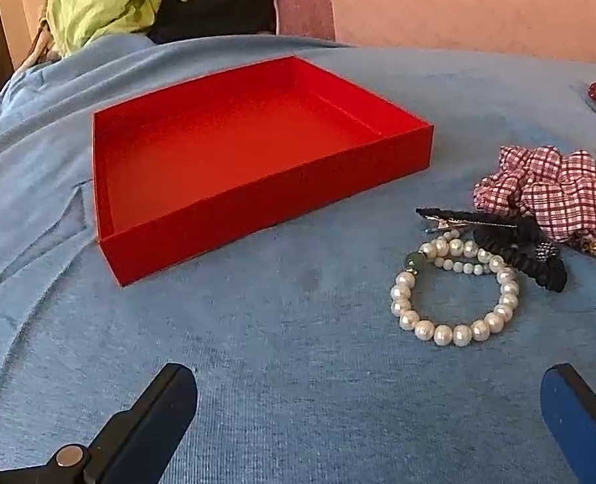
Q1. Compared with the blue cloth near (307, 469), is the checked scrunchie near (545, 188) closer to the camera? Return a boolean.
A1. false

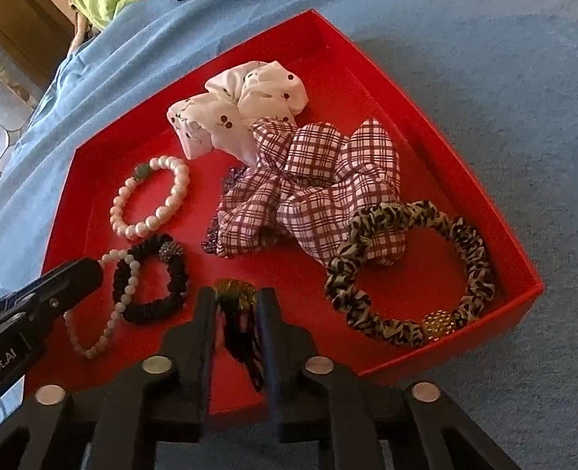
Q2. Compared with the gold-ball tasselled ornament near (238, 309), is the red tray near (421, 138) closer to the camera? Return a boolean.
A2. false

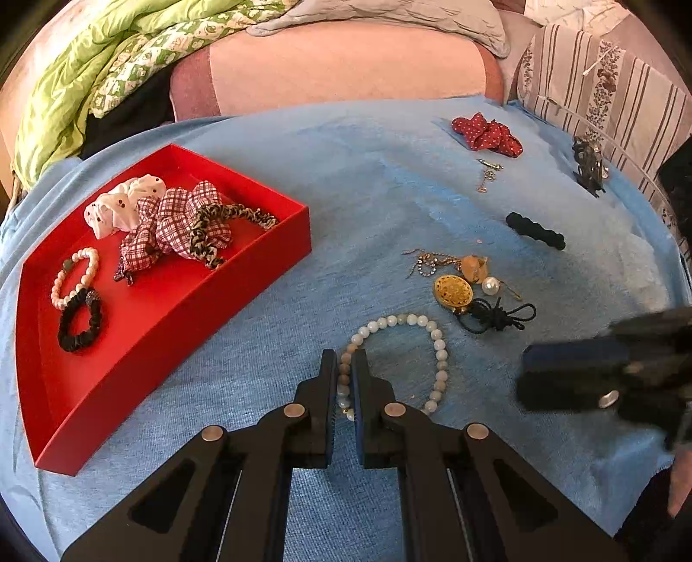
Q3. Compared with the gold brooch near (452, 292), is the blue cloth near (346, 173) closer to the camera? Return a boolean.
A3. false

